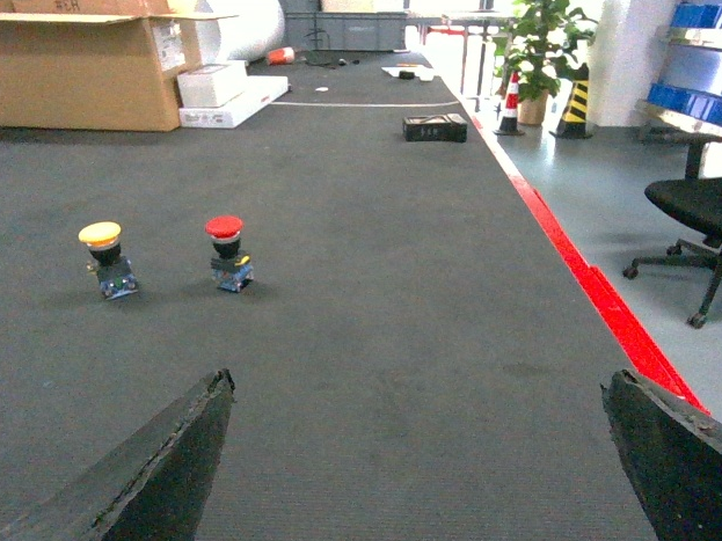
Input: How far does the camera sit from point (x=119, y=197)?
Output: I'd estimate 799 millimeters.
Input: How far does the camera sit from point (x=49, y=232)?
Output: I'd estimate 681 millimeters.
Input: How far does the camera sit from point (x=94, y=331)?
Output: I'd estimate 471 millimeters.
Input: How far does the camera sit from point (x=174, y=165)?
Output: I'd estimate 948 millimeters.
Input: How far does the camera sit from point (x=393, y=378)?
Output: I'd estimate 414 millimeters.
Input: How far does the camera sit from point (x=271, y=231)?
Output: I'd estimate 681 millimeters.
